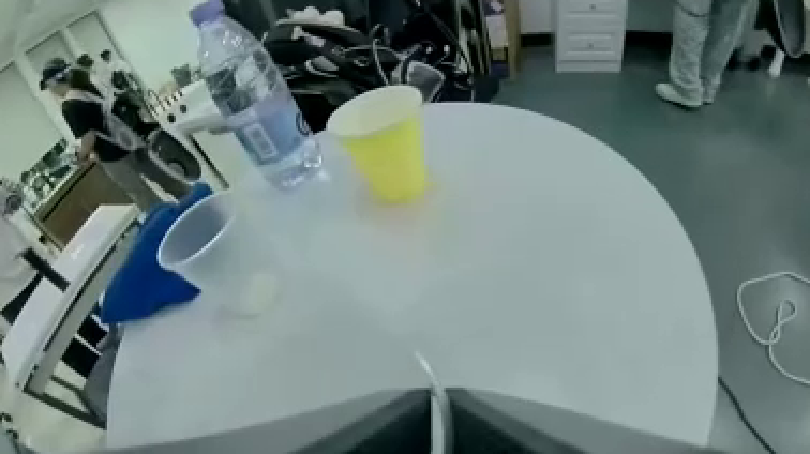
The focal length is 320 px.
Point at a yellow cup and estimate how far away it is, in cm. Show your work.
Location: (384, 146)
Endpoints: (344, 148), (421, 143)
Size in pixels = √((421 - 344)² + (148 - 143)²) = 77 px
Actual size ≈ 5.6 cm
Distance = focal length × actual size / size in pixels = 320 × 5.6 / 77 = 23.3 cm
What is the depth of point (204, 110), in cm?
132.3
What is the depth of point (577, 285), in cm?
18.4
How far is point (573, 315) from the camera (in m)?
0.172
